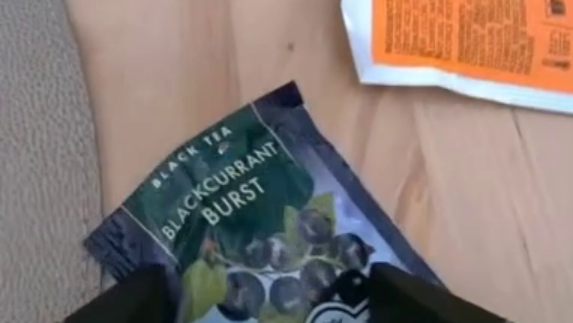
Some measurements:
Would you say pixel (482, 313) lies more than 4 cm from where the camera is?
Yes
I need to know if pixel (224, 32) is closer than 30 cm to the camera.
Yes
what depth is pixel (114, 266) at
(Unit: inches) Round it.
About 4 in
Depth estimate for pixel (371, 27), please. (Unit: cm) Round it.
About 15 cm
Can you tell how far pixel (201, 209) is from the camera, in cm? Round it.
About 11 cm
